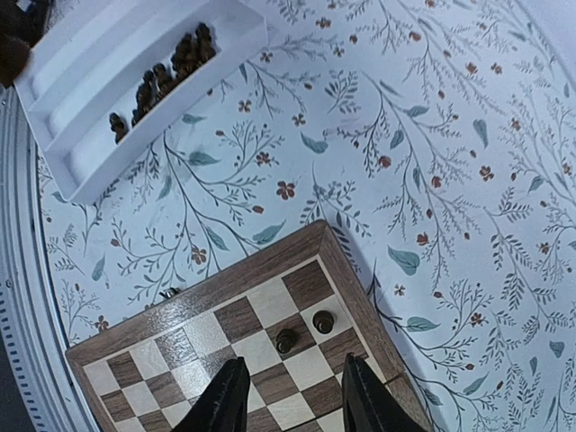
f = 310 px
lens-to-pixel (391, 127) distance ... 27.2 cm.
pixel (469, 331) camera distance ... 23.9 cm.
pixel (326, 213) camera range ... 26.2 cm.
